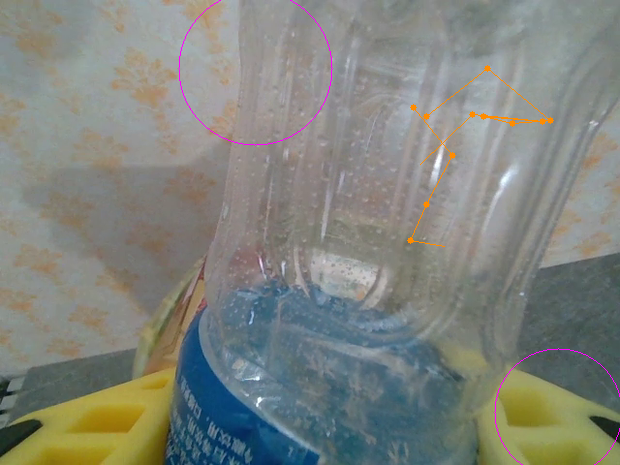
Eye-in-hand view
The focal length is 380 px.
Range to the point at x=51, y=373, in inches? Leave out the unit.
23.9
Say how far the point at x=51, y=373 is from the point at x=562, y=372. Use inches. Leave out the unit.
29.9
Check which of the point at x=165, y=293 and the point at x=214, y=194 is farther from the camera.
point at x=165, y=293
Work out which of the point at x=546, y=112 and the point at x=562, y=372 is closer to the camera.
point at x=546, y=112
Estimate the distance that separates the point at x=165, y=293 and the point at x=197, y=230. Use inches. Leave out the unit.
5.2
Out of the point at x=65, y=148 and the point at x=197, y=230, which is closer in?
point at x=65, y=148
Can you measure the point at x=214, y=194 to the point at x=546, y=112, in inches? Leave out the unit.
14.1
